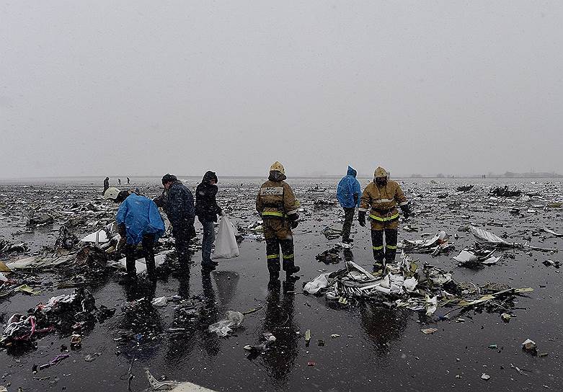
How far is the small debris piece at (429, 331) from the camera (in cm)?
413.7
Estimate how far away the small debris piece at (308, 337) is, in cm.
406.6
